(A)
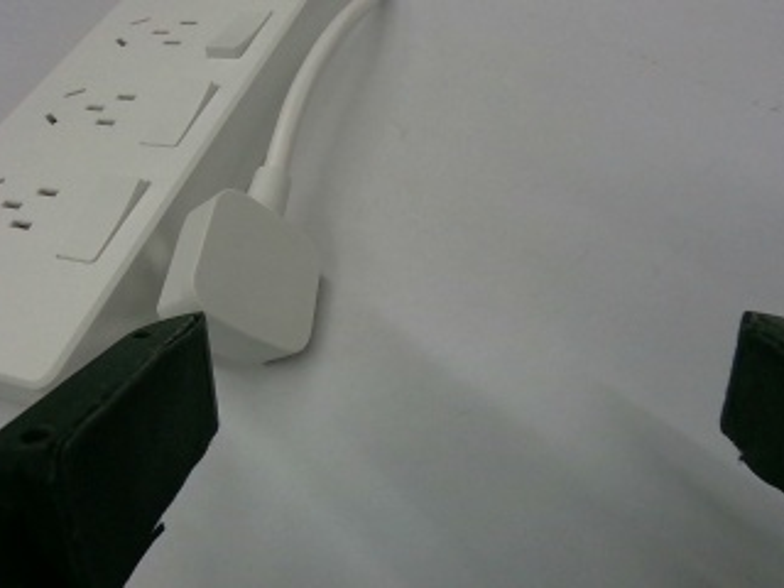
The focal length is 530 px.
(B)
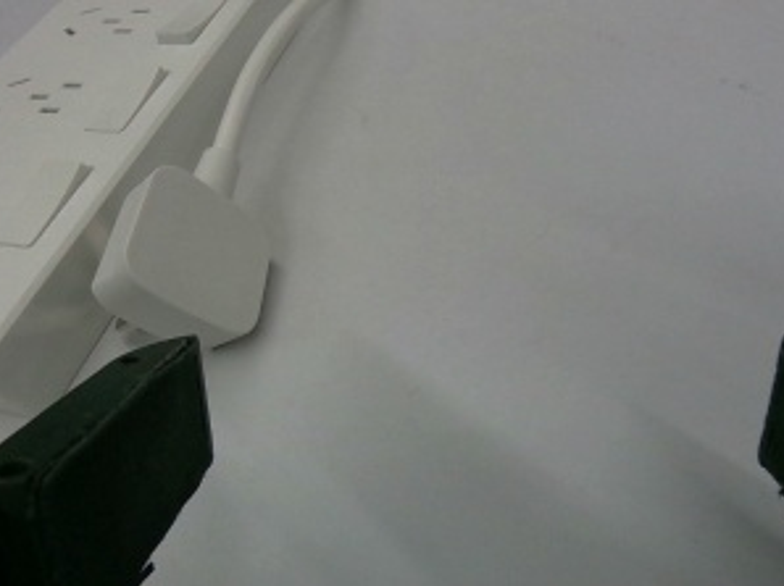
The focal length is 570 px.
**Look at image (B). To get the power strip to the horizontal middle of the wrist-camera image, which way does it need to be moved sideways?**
right

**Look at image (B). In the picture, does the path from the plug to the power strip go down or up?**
up

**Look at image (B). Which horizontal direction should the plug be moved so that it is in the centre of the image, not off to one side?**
right

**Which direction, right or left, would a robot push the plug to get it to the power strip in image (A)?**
left

